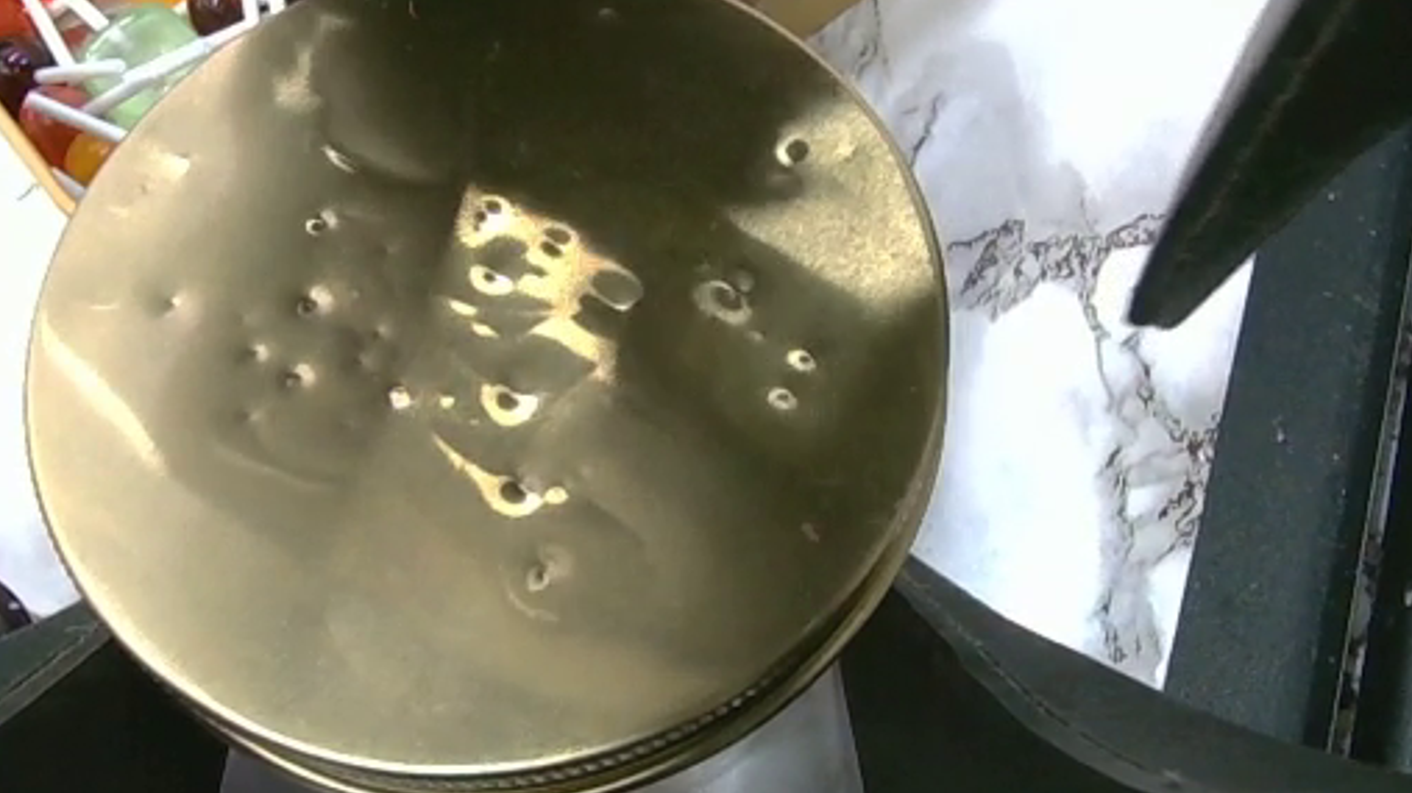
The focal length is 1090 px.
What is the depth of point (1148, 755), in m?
0.074
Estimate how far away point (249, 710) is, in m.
0.085
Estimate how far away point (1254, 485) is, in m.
0.162
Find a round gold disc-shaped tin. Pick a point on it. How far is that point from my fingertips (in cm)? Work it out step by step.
Where the fingertips would meet: pixel (548, 560), depth ≈ 14.9 cm
Round gold disc-shaped tin: pixel (485, 388), depth ≈ 9.4 cm
Ahead = object depth − fingertip depth = 9.4 − 14.9 = -5.5 cm
Right of the fingertips ≈ -0.3 cm
Down from the fingertips ≈ -2.2 cm
Total distance = √(ahead² + right² + down²) = √((-5.5)² + (-0.3)² + (-2.2)²) = 5.9 cm
